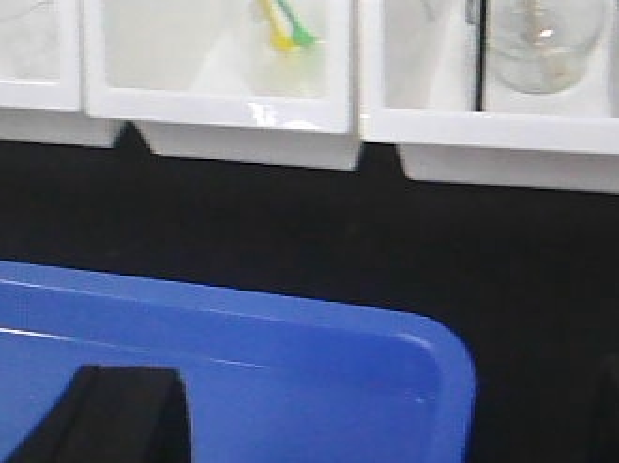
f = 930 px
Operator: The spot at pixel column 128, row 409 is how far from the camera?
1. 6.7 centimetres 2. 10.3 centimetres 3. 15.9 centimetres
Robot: 2.
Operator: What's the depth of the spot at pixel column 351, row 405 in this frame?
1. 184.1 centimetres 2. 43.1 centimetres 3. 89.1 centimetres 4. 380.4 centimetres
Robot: 2.
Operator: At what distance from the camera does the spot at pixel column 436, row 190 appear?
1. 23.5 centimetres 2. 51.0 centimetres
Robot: 2.
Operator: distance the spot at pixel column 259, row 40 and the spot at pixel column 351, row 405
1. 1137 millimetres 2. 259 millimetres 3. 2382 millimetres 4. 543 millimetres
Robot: 2.
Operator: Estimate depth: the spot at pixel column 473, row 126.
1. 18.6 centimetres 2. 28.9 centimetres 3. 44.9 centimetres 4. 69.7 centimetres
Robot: 3.
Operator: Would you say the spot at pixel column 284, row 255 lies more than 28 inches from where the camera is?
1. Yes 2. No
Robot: 2.
